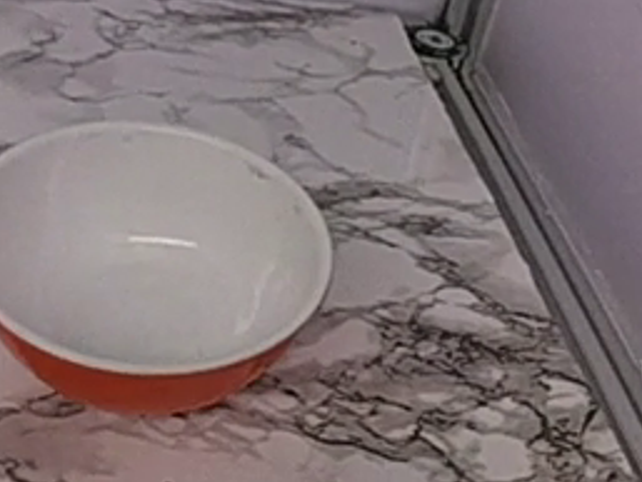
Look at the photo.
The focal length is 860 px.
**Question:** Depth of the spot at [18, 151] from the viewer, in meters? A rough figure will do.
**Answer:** about 0.28 m

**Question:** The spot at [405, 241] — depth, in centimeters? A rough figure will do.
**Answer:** about 37 cm

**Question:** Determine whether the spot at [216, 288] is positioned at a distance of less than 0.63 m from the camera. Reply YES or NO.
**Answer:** YES

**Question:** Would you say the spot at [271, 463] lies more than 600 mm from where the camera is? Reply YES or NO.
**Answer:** NO

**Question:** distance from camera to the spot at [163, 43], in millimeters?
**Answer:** about 469 mm

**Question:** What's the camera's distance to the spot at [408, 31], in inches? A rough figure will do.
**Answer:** about 23 in

